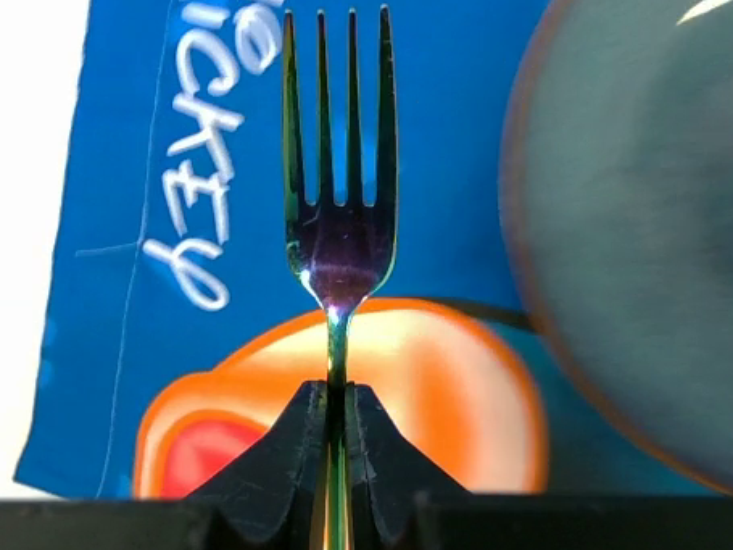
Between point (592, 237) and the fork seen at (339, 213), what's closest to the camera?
the fork seen at (339, 213)

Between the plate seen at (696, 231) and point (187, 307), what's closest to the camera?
the plate seen at (696, 231)

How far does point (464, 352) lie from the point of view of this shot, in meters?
0.242 m

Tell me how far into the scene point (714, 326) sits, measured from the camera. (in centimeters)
21.4 cm

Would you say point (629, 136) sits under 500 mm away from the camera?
yes

